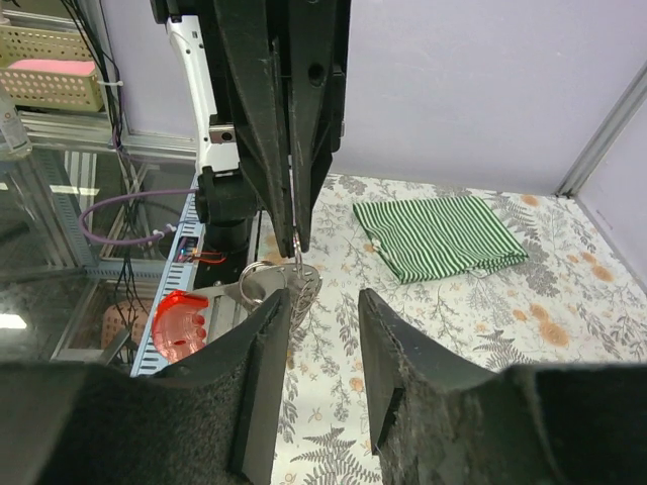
So how far away from us is the spot at <441, 397> in this picture?
1. 4 cm 2. 8 cm
1
Estimate the distance between the camera and the spot at <492, 93>.
1. 79 cm 2. 164 cm
1
Estimate the distance between the camera and the spot at <399, 253>.
1. 103 cm 2. 67 cm 3. 157 cm 4. 241 cm
2
Where along the depth axis is the spot at <269, 360>, counting from the camera?
1. 20 cm 2. 10 cm 3. 41 cm
2
